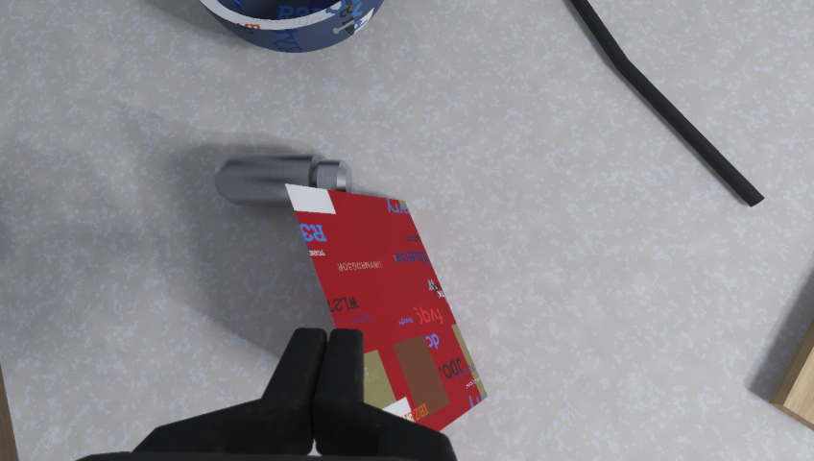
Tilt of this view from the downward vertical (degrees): 15°
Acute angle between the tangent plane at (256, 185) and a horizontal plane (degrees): 32°
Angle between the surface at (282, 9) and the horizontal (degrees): 0°
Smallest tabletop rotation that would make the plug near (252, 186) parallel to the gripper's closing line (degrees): 2°
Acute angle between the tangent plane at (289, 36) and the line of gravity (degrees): 3°
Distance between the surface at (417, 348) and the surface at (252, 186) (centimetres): 9.3 cm
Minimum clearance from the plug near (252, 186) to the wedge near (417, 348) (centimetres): 0.6 cm
